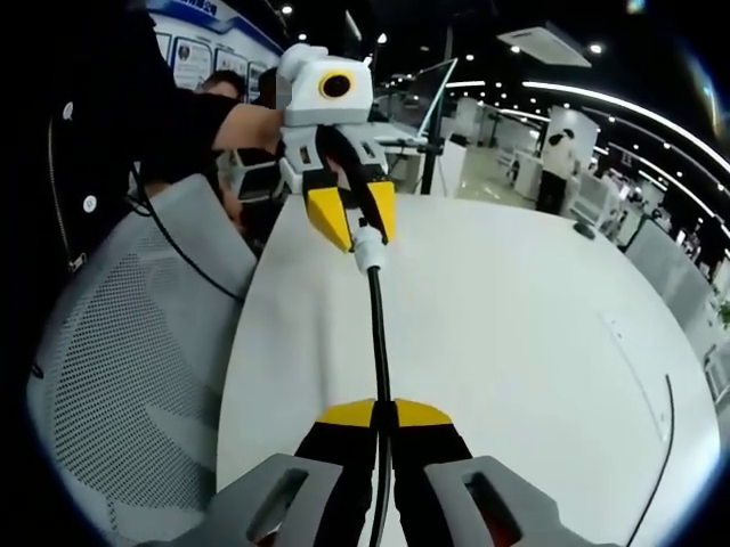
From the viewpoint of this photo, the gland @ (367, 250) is 14.9 centimetres away.
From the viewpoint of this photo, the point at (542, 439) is 15.8 centimetres away.
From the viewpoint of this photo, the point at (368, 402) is 9.9 centimetres away.
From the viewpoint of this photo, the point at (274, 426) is 16.7 centimetres away.
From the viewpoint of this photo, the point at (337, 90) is 14.9 centimetres away.
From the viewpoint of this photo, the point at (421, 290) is 31.5 centimetres away.
